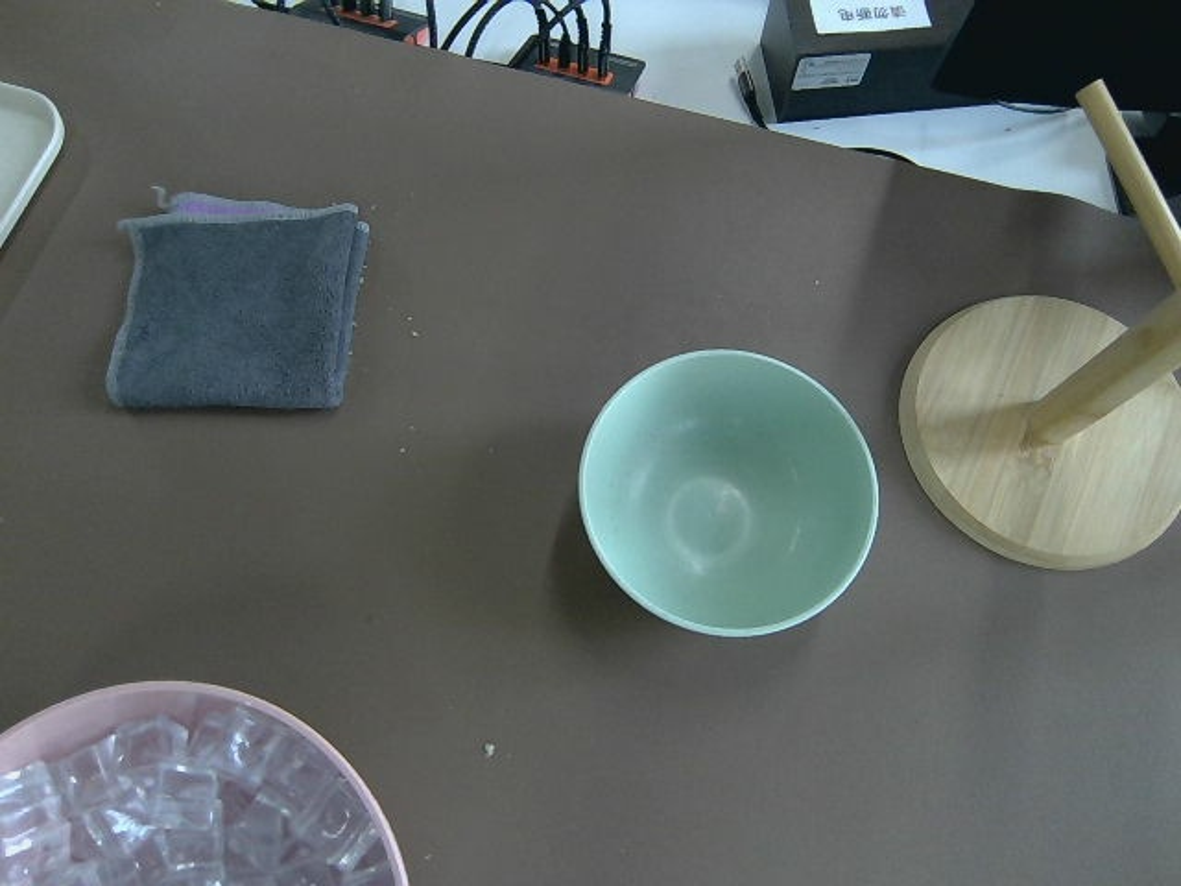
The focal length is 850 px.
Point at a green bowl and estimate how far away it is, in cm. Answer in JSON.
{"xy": [727, 480], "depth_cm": 43.2}
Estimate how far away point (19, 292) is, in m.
0.485
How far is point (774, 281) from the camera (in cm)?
48.5
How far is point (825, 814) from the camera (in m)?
0.391
